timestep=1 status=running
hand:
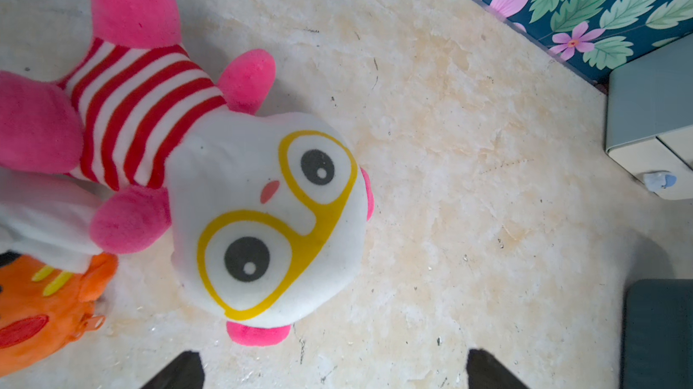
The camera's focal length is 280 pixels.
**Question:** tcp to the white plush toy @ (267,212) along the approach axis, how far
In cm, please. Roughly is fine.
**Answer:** 6 cm

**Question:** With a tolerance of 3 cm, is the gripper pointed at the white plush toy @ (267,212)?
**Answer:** nope

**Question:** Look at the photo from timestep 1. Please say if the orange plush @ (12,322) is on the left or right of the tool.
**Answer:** left

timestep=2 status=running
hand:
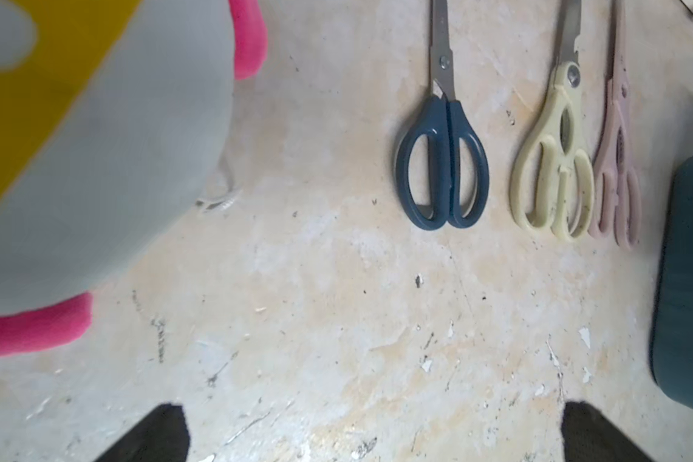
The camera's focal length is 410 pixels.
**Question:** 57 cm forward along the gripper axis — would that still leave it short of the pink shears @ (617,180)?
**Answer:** nope

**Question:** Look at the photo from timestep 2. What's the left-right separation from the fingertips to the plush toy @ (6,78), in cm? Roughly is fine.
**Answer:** left by 7 cm

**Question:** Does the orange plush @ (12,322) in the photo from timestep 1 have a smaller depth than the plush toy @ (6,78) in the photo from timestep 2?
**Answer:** nope

